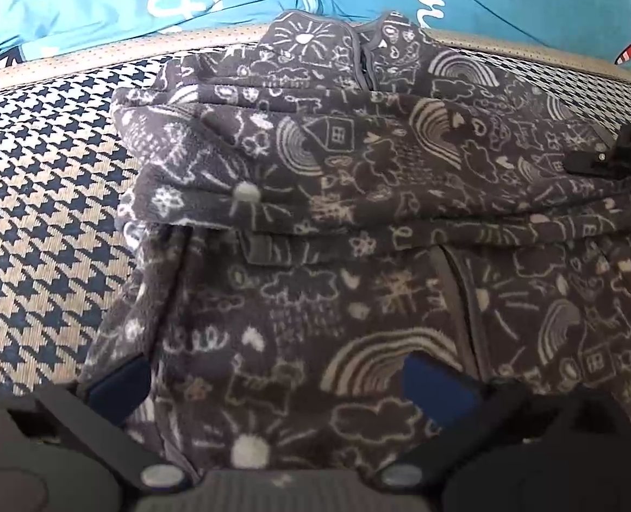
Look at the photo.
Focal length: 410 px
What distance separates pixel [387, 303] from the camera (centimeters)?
19.7 cm.
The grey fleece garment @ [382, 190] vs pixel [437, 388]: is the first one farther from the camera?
Yes.
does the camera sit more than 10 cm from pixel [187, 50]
Yes.
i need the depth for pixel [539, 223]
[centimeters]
22.3 cm.
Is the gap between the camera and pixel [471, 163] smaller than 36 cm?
Yes.
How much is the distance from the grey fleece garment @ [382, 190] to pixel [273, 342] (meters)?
0.106 m.
